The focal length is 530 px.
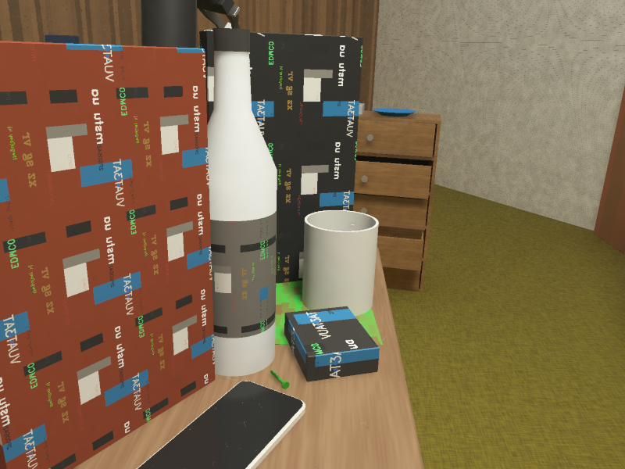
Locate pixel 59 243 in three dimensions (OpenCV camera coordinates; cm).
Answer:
(-15.8, 0.6, 33.3)

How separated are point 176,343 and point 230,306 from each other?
5.8cm

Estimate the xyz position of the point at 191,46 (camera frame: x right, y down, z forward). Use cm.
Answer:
(-15.2, -23.6, 66.9)

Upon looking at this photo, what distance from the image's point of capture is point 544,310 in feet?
7.475

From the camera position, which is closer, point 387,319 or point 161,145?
point 161,145

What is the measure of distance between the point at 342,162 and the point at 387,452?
0.369 m

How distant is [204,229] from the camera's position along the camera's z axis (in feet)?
1.421

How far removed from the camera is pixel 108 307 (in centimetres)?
37.4

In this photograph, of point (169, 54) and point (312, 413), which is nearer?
point (169, 54)

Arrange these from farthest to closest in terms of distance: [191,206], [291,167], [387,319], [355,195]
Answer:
[355,195]
[291,167]
[387,319]
[191,206]

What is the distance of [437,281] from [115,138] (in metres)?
2.332

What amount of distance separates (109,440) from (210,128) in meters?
0.255

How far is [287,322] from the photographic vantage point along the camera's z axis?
1.806 feet

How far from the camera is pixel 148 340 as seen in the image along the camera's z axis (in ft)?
1.345

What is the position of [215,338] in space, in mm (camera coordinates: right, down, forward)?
(-88, 94, 482)

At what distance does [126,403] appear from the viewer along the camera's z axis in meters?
0.405

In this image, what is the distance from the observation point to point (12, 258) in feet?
1.021

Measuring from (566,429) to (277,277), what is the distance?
49.84 inches

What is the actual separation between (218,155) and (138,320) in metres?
0.144

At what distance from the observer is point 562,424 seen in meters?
1.568

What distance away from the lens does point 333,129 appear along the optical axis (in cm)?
65.2

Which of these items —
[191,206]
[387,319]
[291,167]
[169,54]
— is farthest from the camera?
[291,167]
